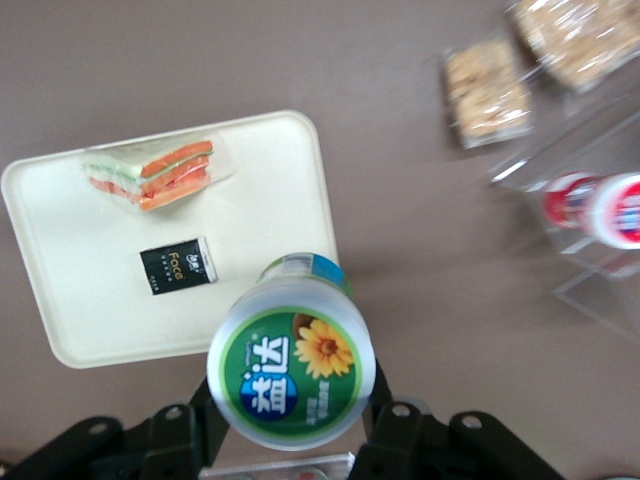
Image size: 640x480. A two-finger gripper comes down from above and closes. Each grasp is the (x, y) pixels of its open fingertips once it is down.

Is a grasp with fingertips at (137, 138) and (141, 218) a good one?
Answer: Yes

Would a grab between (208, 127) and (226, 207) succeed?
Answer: No

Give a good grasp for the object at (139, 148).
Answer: [[136, 135], [138, 219]]

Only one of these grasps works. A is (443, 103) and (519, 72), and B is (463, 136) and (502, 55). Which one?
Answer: A

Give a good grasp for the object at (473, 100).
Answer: [[442, 111], [524, 85]]

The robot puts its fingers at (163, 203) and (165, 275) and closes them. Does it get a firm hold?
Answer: No

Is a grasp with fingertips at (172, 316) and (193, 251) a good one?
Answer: No

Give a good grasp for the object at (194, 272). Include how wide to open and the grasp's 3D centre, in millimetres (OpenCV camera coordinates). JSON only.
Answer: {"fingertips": [[173, 233], [191, 292]], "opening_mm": 76, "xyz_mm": [-172, 28, 466]}

